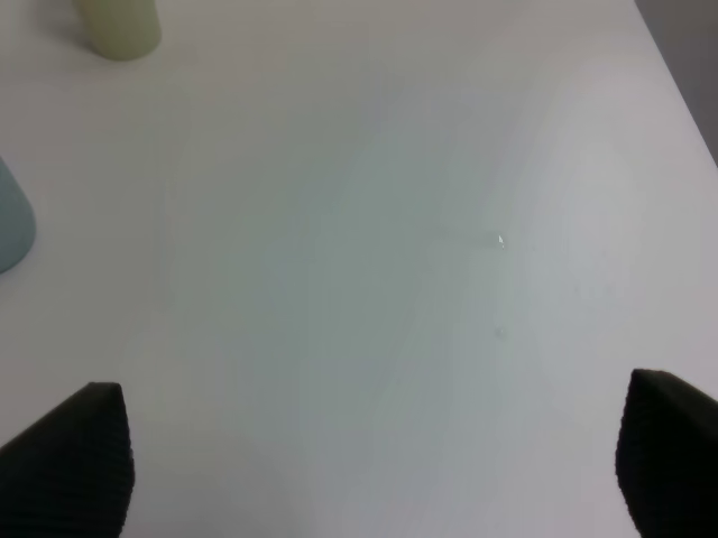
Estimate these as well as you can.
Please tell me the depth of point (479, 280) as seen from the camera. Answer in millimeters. around 410 mm
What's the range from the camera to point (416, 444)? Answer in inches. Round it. around 14 in
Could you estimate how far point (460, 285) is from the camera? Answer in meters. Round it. around 0.41 m
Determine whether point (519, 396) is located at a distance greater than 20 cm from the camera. yes
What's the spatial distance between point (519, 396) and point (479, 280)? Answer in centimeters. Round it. around 8 cm
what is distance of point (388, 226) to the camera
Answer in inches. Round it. around 17 in
